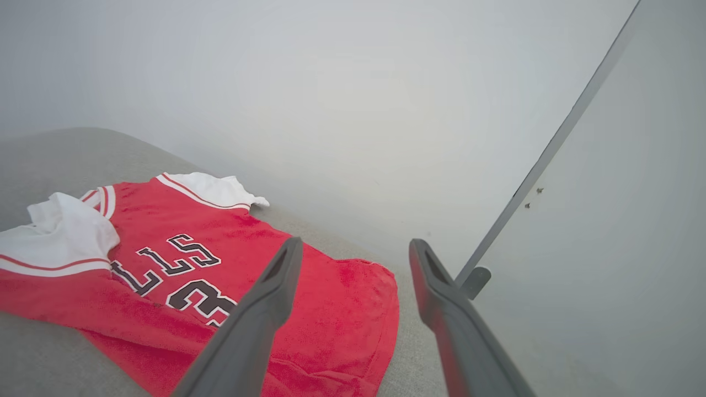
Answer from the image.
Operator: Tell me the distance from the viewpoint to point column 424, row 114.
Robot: 18.7 in from the camera.
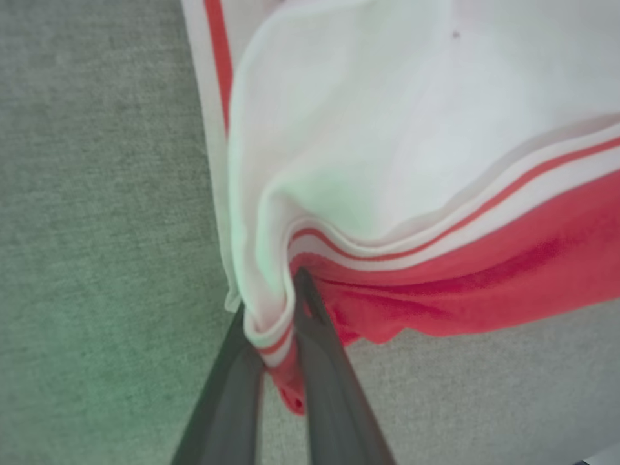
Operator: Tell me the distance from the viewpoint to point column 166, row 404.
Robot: 4.0 in from the camera.
